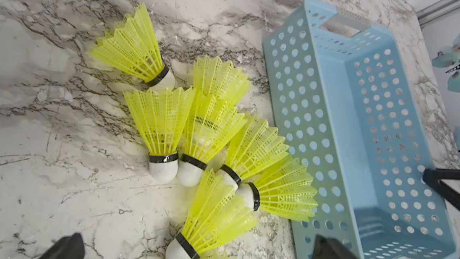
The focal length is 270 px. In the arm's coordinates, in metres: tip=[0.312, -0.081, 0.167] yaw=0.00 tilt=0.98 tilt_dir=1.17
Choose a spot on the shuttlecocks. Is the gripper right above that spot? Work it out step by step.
Shuttlecocks: at (208, 124)
Where the gripper would land: (98, 231)
Gap right in the image ≈ 0.081 m
Gap up in the image ≈ 0.085 m
Image right, in the arm's axes = (cos(yaw), sin(yaw)) = (cos(0.00), sin(0.00)) = (1.000, 0.000)
Image up, in the arm's axes = (-sin(yaw), cos(yaw)) = (0.000, 1.000)
Move = gap right × image right + gap up × image up = 0.081 × (1.000, 0.000) + 0.085 × (0.000, 1.000) = (0.081, 0.085) m
New position = tip + move = (0.312, -0.081) + (0.081, 0.085) = (0.393, 0.004) m
Length of the move = √(0.081² + 0.085²) = 0.117 m
Lined up (within 0.02 m)? 0.117 ≥ 0.02, so no
